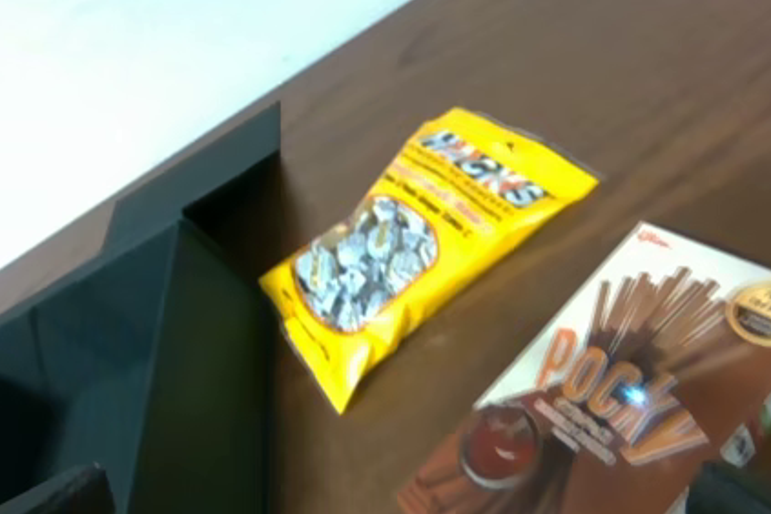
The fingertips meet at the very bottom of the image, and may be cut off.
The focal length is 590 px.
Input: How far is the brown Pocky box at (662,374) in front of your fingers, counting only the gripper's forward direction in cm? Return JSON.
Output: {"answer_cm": 9.6}
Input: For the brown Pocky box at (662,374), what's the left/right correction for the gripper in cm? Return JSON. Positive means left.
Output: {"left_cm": -9.0}
